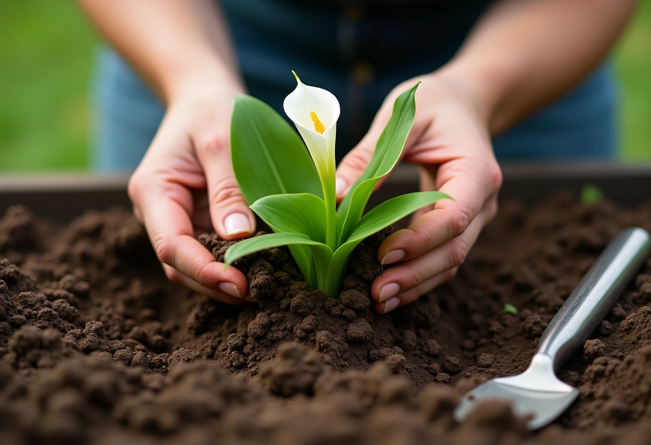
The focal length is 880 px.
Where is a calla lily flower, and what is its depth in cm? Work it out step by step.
Position in the image: (316, 124)
Opposite edges: (292, 71), (332, 180)
Size in the image = sqrt((332 - 292)^2 + (180 - 71)^2) = 116 px
Actual size: about 7.4 cm
Depth = focal length * actual size / size in the image = 880 * 7.4 / 116 = 56.1 cm
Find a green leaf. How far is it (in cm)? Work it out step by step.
Position in the image: (380, 160)
Opposite edges: (340, 243), (419, 82)
Size in the image = sqrt((419 - 340)^2 + (243 - 82)^2) = 179 px
Actual size: about 12.1 cm
Depth = focal length * actual size / size in the image = 880 * 12.1 / 179 = 59.5 cm
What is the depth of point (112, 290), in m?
0.70
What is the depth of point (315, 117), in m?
0.55
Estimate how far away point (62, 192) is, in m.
0.83
